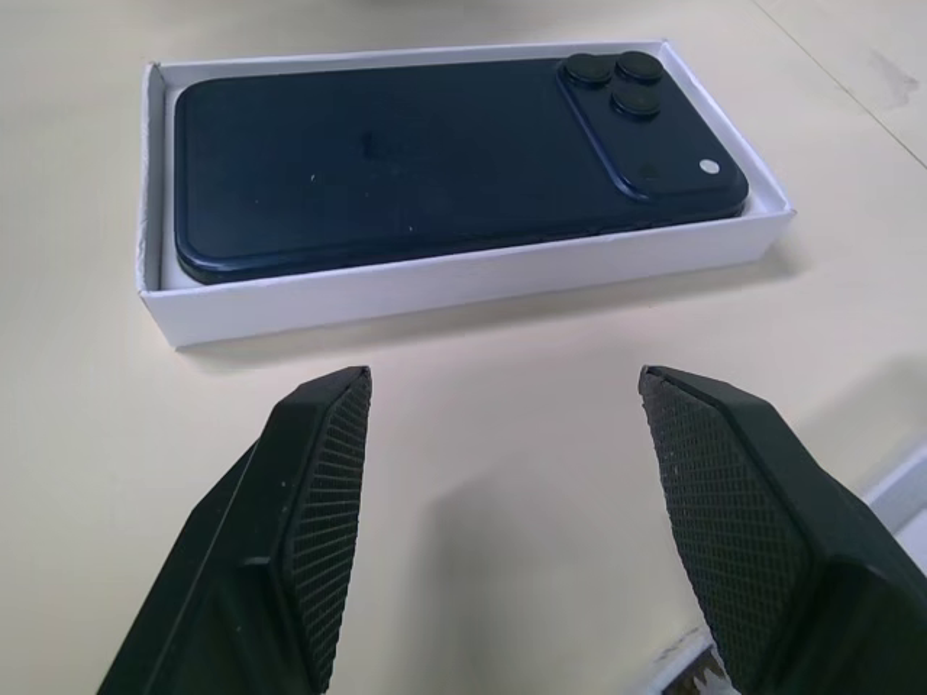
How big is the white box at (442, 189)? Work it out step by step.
Real size ≈ 18.3 cm
Endpoints: (141, 206), (768, 171)
Apparent size = √((768 − 141)² + (206 − 171)²) = 628 px
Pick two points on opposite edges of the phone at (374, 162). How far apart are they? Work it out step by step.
Real size ≈ 16.3 cm
Endpoints: (176, 185), (707, 124)
Apparent size = √((707 − 176)² + (185 − 124)²) = 534 px
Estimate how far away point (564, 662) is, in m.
0.112
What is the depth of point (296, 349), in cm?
14.5
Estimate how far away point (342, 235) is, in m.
0.144
